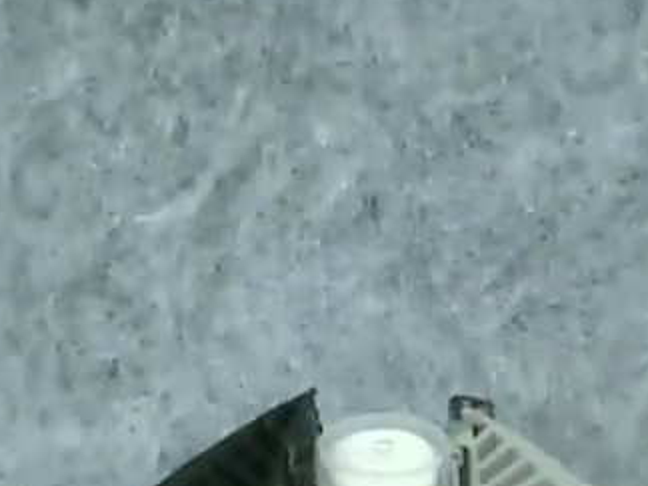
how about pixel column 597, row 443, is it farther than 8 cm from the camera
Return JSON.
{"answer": true}
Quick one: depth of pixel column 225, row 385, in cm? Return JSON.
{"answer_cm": 13.7}
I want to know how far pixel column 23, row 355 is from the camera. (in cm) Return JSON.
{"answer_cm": 14.1}
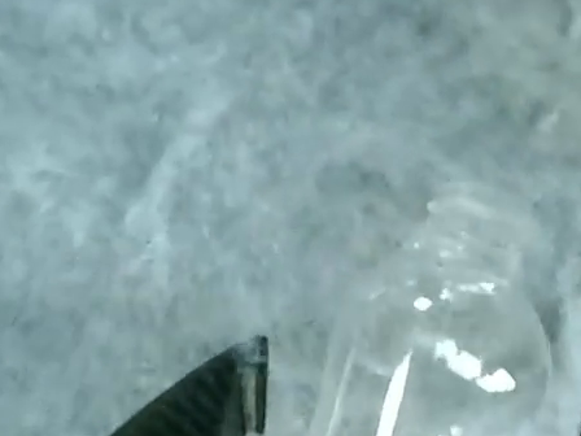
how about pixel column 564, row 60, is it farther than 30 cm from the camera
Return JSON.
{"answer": false}
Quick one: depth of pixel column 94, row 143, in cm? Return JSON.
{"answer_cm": 12.2}
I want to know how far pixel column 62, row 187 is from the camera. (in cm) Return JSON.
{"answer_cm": 12.6}
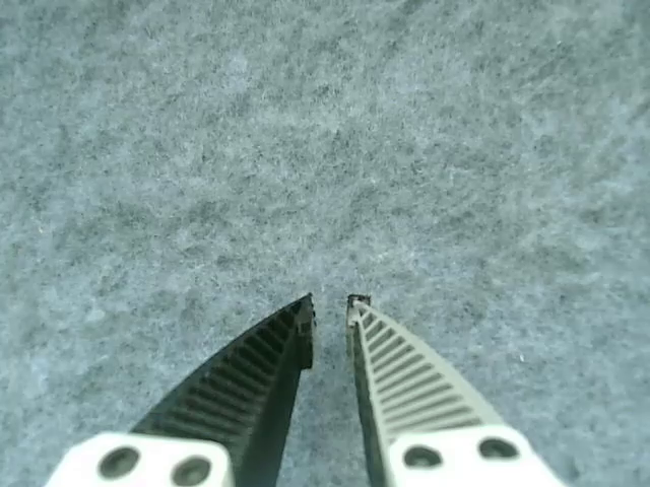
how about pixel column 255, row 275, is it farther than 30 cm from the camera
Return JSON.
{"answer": false}
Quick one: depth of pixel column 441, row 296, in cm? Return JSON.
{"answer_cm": 13.0}
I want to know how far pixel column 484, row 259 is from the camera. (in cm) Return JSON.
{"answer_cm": 12.8}
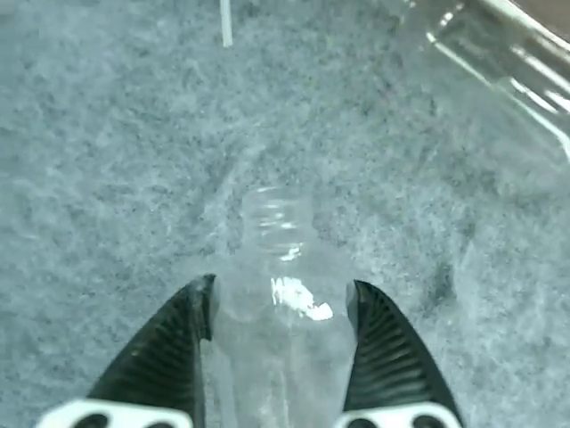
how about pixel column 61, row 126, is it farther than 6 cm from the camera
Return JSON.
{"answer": true}
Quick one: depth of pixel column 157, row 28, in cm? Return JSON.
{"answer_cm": 14.4}
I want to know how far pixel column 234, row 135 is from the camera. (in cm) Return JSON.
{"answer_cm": 14.6}
